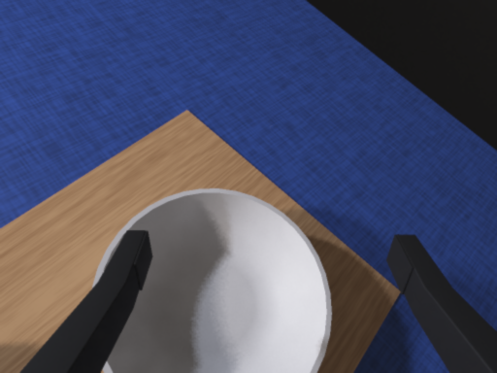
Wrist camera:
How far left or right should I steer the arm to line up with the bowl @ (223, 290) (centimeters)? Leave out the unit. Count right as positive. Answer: -2.4
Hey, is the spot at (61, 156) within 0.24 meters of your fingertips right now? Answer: Yes
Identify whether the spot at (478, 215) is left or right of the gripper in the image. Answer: right
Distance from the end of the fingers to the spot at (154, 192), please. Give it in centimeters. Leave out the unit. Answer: 13.0
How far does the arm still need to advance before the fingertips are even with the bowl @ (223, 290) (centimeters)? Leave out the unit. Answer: 4.2
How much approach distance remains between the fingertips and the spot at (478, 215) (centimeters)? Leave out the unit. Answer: 13.2
